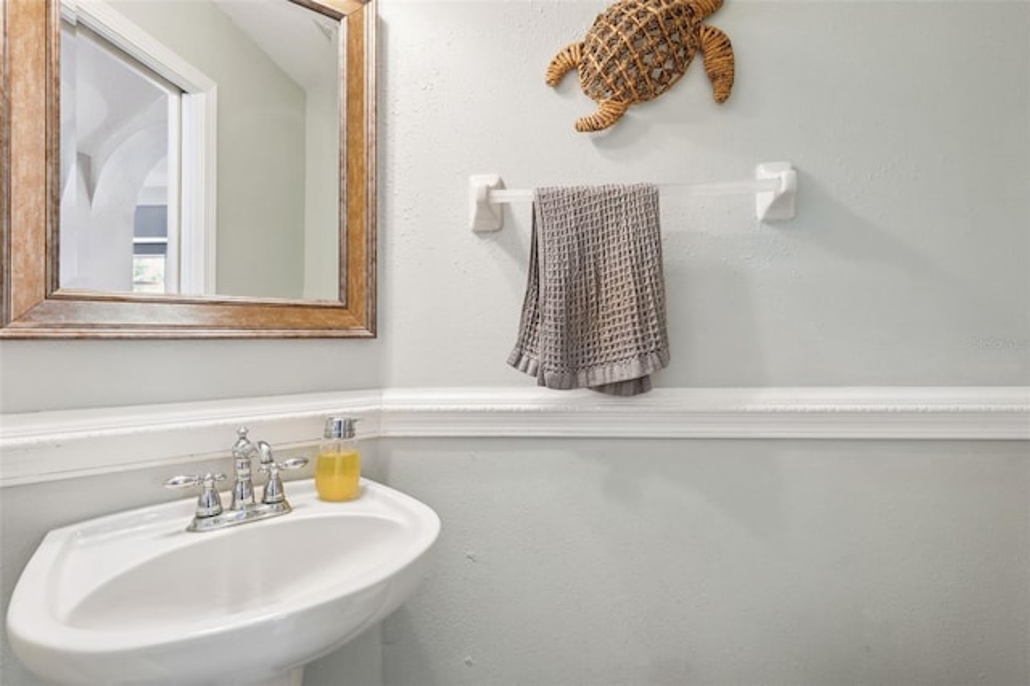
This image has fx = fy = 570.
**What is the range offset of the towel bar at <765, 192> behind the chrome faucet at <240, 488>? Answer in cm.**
15.5

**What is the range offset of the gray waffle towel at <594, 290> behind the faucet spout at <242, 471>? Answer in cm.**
14.8

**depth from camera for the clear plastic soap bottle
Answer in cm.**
95.9

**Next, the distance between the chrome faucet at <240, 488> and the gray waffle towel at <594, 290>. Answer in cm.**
66.8

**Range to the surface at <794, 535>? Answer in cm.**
108.2

